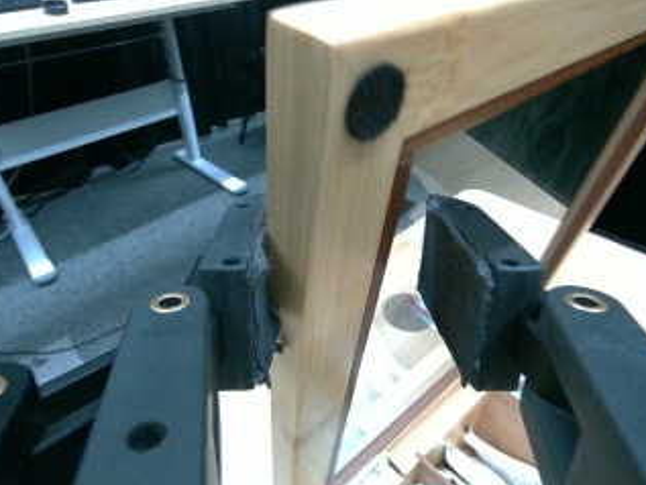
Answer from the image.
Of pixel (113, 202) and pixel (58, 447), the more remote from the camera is pixel (113, 202).
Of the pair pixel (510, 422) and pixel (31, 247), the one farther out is pixel (31, 247).
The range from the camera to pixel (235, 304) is 3.1 in.
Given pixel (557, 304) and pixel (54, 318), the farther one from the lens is pixel (54, 318).
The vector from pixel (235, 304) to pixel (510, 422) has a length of 9.9 in.
